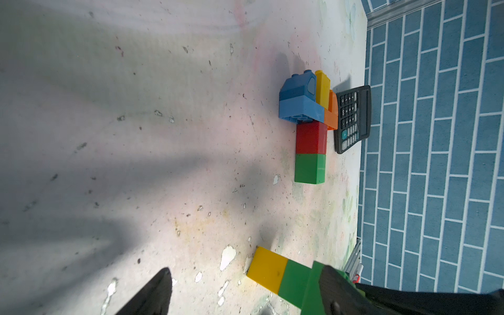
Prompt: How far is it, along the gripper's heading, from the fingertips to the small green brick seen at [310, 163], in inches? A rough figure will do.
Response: 6 in from the fingertips.

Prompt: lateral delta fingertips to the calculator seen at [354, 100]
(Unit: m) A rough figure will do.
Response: Probably 0.24 m to the right.

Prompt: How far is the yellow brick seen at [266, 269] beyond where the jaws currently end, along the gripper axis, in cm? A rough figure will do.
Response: Estimated 5 cm.

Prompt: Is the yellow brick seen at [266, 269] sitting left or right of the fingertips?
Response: That's right.

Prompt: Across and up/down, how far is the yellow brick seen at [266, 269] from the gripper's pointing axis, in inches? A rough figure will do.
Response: The gripper should go 1 in to the right and 3 in down.

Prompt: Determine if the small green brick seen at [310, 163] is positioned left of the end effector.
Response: No.

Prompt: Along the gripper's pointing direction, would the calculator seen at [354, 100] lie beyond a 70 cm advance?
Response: No.

